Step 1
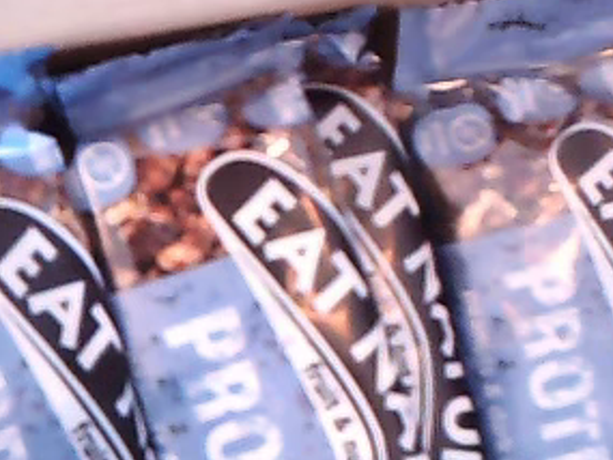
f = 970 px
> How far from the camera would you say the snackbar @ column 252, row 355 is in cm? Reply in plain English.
Roughly 14.3 cm.
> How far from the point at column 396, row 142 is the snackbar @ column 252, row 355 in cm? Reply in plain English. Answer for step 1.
My estimate is 4.2 cm.
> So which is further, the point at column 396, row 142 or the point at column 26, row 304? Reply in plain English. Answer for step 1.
Probably the point at column 396, row 142.
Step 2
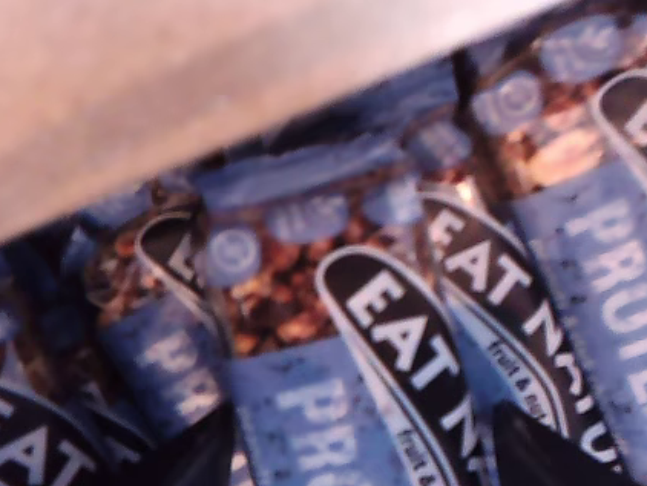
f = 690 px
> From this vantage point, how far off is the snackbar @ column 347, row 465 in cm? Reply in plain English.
The snackbar @ column 347, row 465 sits about 11.8 cm away.
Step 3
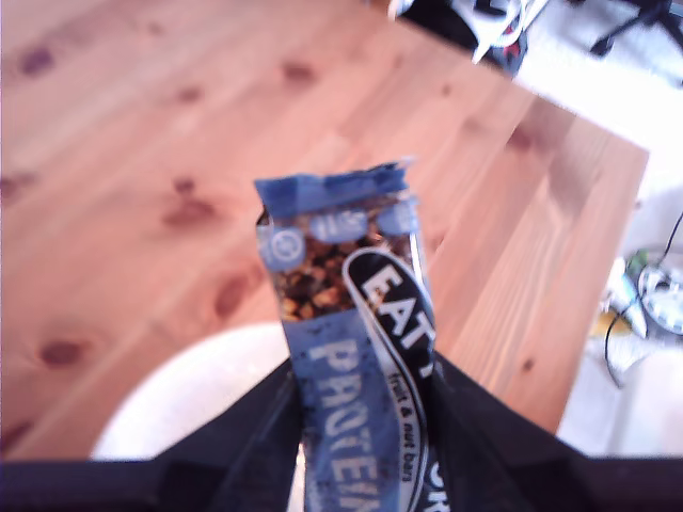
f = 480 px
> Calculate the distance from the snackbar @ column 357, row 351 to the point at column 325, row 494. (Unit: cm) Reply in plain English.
They're about 3.6 cm apart.
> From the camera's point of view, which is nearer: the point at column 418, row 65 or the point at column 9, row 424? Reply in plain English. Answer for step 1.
The closer one is the point at column 9, row 424.
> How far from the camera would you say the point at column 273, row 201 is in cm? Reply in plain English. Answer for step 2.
Looks like 11.4 cm.
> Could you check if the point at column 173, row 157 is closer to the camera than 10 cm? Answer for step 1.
No
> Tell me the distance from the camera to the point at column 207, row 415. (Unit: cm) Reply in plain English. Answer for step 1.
That's 14.2 cm.
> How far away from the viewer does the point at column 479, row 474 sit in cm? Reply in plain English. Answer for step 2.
Approximately 12.3 cm.
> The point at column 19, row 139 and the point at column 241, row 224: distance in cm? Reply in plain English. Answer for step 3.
approx 19.4 cm
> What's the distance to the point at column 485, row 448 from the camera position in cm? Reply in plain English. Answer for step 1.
About 16.1 cm.
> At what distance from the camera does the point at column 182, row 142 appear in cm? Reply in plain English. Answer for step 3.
I'd say 41.2 cm.
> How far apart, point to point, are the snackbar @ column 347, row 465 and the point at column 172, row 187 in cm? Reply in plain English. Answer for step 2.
Estimated: 5.9 cm.
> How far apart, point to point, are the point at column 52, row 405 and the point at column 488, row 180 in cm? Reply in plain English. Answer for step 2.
It comes to 8.7 cm.
